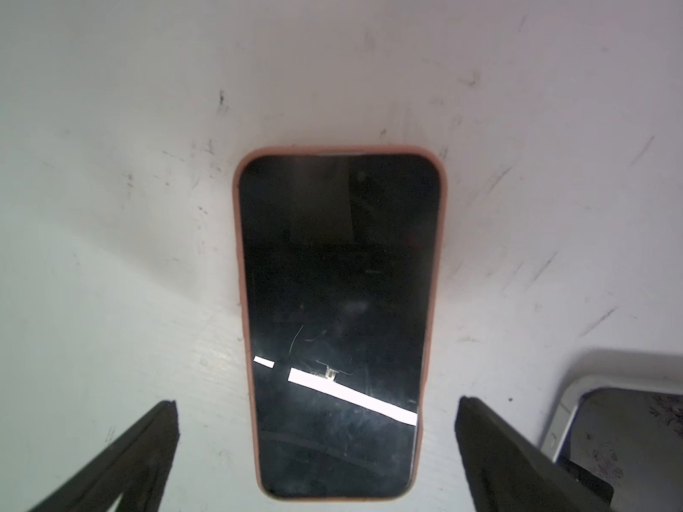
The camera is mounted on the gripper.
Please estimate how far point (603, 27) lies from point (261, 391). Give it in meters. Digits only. 0.18
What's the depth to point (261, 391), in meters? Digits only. 0.12
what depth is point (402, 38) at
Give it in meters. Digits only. 0.10
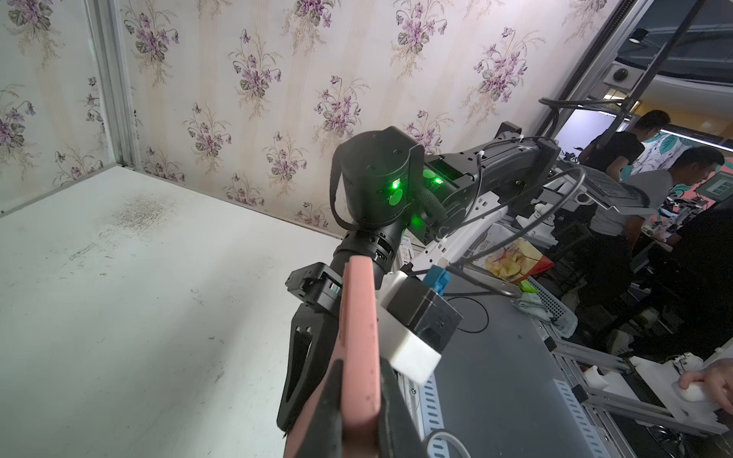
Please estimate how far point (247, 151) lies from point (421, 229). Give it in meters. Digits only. 0.62
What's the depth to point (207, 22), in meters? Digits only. 0.58
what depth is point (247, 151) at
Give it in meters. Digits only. 0.73
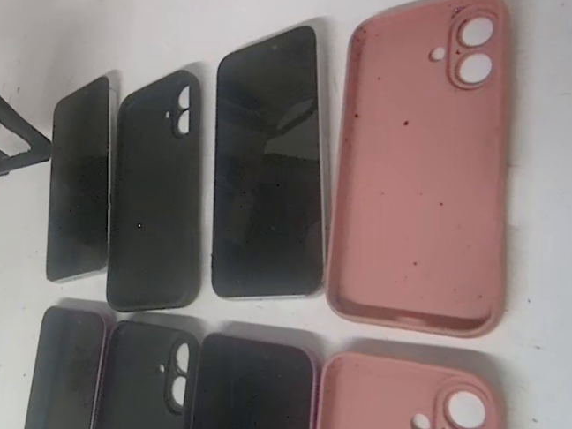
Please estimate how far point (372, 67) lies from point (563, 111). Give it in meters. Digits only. 0.09
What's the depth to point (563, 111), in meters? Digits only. 0.29
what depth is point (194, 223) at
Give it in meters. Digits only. 0.37
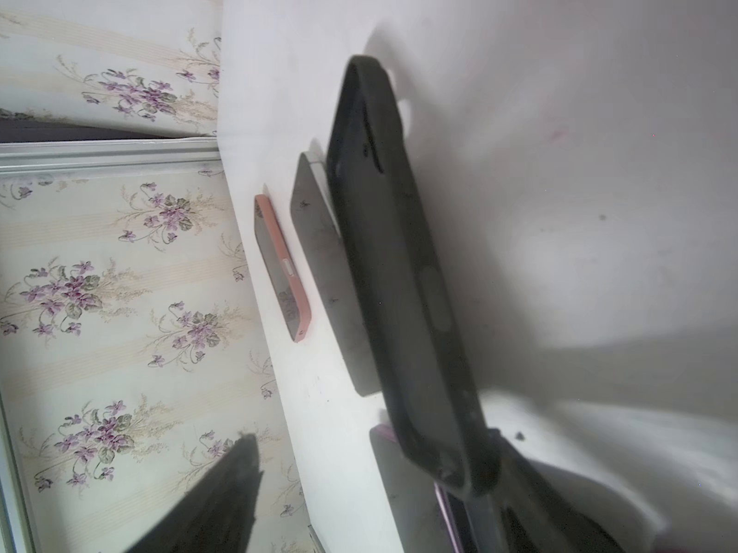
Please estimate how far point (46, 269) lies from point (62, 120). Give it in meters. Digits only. 0.24
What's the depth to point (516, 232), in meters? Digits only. 0.09
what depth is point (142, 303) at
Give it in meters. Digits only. 0.56
